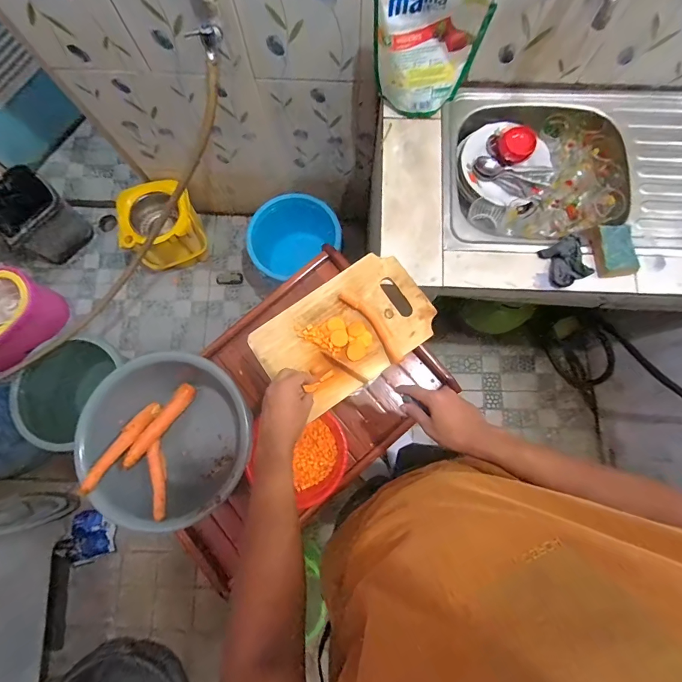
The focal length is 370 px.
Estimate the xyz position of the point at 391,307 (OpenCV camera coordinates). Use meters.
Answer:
(0.088, -0.059, 0.651)

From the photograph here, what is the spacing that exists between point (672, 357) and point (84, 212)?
2.057m

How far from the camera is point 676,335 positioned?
39.25 inches

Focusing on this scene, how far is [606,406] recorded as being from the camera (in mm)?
1369

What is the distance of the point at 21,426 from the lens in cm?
112.4

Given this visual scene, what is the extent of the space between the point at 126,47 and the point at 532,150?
94.0 cm

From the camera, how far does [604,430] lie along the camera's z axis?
1.391 meters

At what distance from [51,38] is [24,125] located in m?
0.888

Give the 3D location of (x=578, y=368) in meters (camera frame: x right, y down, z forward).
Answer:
(0.873, 0.100, 1.378)

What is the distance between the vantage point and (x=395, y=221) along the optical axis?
812 millimetres

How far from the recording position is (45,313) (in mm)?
1424

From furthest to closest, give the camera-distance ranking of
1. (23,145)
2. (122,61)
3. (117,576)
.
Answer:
(23,145)
(117,576)
(122,61)

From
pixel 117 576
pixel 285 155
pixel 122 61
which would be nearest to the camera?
pixel 122 61

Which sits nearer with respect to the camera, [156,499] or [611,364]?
[156,499]

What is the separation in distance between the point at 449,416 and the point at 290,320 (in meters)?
0.309

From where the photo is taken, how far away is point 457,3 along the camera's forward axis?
0.635 metres

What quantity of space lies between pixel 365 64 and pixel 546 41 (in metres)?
0.367

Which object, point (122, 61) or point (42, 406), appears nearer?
point (122, 61)

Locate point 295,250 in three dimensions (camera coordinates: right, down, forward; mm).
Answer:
(-153, -306, 1262)

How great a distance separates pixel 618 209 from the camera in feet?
2.747

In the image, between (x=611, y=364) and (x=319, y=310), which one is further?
(x=611, y=364)

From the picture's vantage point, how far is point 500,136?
865mm

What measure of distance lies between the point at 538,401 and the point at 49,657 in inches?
72.50
